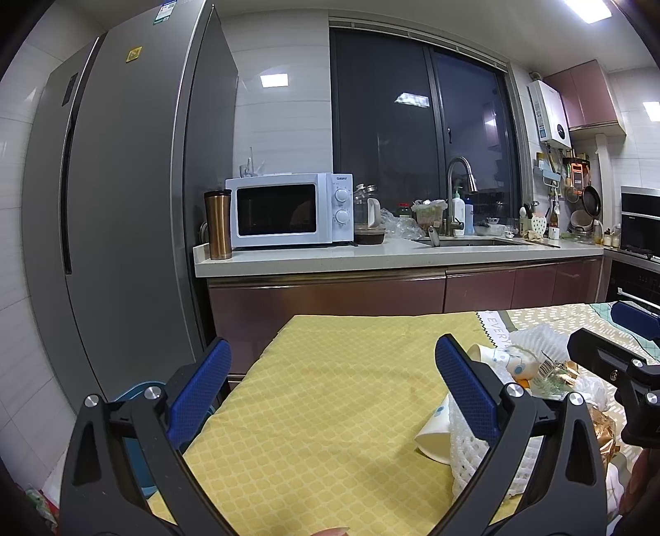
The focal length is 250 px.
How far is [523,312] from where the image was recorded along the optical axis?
0.43m

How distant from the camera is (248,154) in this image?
1133mm

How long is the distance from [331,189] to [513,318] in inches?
27.39

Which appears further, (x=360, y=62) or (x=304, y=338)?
(x=360, y=62)

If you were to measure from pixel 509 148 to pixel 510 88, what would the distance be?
56.0 cm

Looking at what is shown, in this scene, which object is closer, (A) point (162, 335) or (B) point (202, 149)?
(A) point (162, 335)

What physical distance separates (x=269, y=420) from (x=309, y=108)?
51.96 inches

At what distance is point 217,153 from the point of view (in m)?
0.86

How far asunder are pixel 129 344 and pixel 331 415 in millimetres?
748

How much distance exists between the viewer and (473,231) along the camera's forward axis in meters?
1.33

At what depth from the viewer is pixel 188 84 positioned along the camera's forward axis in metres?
0.51

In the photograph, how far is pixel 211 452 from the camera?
0.585ft

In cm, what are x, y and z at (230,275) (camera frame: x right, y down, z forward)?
(-29.0, 2.6, 68.9)

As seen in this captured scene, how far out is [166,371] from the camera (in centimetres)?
63.5

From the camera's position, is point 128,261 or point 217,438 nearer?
point 217,438

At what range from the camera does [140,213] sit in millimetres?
537

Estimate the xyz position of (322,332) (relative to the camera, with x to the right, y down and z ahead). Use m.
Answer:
(-0.018, 0.120, 0.455)
